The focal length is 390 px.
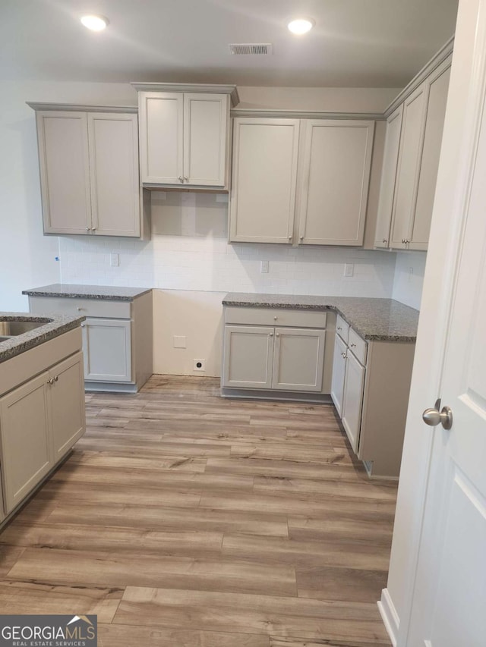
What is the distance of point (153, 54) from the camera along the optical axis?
118 inches

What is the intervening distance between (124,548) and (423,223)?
2.49 m

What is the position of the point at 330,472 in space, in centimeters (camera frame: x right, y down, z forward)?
(56, 95, 246)

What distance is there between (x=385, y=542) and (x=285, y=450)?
92cm

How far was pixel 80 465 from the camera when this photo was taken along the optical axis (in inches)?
95.9

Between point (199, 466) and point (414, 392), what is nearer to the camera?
point (414, 392)

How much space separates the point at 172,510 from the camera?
6.73 ft

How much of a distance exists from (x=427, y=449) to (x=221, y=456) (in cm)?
163

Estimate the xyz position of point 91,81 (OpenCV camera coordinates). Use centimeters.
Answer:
(-141, -226, 360)

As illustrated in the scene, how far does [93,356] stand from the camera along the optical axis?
352cm

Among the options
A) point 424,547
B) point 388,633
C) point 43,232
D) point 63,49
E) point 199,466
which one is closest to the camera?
point 424,547

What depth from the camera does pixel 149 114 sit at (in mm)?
3248

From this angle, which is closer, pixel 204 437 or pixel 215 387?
pixel 204 437

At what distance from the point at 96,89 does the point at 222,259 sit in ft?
6.42

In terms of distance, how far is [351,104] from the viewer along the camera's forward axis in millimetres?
3520

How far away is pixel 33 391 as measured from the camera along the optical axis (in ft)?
6.33

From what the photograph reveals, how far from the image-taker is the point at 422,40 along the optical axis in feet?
8.62

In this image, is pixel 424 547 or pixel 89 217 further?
pixel 89 217

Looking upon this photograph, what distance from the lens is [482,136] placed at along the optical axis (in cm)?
96

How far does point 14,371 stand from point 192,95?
8.60ft

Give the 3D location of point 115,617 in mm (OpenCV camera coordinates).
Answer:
(-483, 1110, 1458)

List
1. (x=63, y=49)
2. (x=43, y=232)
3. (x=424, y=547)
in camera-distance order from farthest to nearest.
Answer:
(x=43, y=232), (x=63, y=49), (x=424, y=547)

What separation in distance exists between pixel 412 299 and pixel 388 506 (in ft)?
5.90
